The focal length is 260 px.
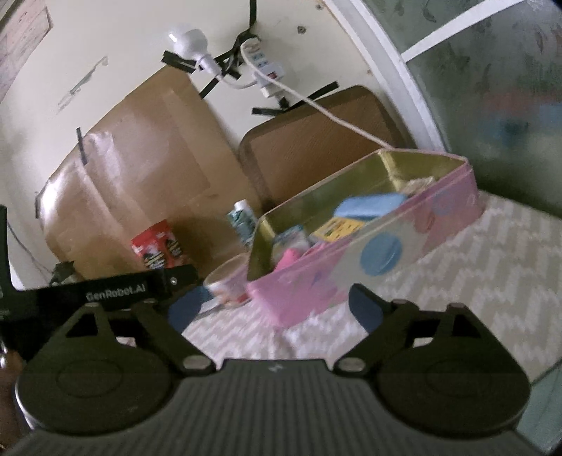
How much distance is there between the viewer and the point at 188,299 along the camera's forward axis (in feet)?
0.35

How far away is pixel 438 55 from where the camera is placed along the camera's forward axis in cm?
34.1

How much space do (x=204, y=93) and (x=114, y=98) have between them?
284 millimetres

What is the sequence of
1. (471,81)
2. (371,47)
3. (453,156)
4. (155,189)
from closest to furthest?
(453,156) → (471,81) → (371,47) → (155,189)

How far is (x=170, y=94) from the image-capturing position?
58.0cm

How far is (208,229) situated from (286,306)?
456mm

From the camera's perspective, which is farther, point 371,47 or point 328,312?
point 371,47

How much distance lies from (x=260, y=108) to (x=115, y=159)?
1.418ft

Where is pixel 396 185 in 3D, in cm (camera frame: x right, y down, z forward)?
(25.5, -8.3, 49.4)

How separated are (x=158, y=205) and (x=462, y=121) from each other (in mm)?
771

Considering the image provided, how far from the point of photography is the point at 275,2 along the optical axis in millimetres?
507

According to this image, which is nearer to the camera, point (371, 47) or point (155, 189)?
point (371, 47)

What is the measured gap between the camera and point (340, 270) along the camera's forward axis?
0.26 m

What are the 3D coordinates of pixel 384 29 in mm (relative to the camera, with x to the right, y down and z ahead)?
(261, -458, 442)

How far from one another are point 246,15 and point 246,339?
2.386 feet

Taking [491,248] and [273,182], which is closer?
[491,248]

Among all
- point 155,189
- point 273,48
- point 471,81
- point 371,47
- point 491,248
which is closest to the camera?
point 491,248

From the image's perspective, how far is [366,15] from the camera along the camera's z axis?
0.45m

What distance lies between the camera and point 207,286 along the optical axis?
401 mm

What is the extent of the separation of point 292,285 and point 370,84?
564 mm

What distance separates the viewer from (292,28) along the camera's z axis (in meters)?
0.53

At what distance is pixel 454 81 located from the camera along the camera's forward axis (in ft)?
1.14

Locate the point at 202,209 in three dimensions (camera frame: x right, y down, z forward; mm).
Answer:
(-185, -42, 666)
